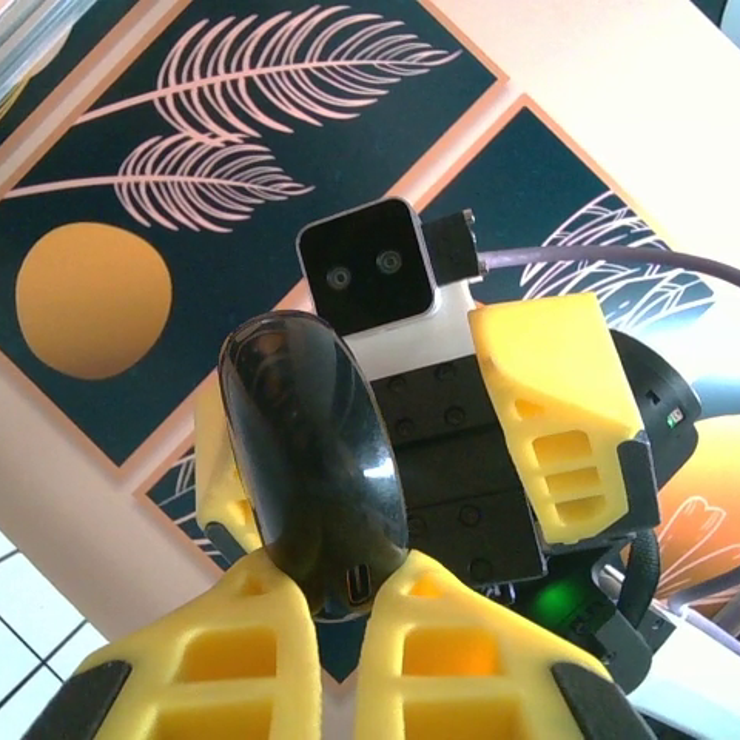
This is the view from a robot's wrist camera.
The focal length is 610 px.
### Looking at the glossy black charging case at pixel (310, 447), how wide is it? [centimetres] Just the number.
2.2

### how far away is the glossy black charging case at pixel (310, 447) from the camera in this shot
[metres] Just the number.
0.081

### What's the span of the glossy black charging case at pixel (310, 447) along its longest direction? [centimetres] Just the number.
4.6

